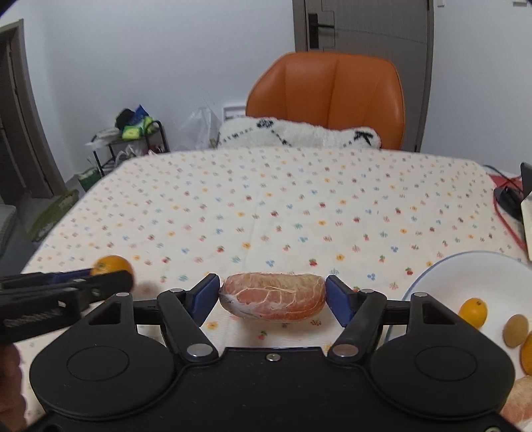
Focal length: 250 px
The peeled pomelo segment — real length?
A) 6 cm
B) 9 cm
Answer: A
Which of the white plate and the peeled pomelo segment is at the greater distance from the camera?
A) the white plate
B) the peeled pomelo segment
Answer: A
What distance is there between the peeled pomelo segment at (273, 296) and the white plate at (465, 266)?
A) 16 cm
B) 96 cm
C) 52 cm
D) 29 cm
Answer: A
